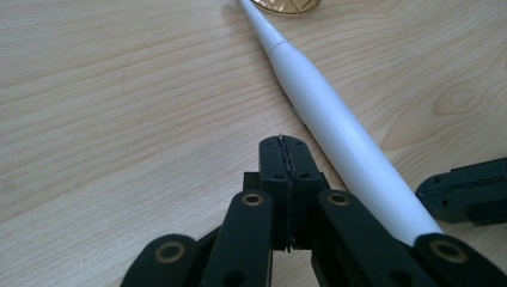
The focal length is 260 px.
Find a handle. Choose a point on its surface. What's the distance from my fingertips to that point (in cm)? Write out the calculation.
Where the fingertips would meet: pixel (275, 160), depth ≈ 11.4 cm
Handle: pixel (335, 126), depth ≈ 13.8 cm
Ahead = object depth - fingertip depth = 13.8 - 11.4 = 2.4 cm
Right of the fingertips ≈ 3.4 cm
Down from the fingertips ≈ -1.7 cm
Straight-line distance = √(ahead² + right² + down²) = √(2.4² + 3.4² + (-1.7)²) = 4.5 cm
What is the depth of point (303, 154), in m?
0.090
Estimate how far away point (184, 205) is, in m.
0.128
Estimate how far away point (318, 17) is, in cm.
20.9
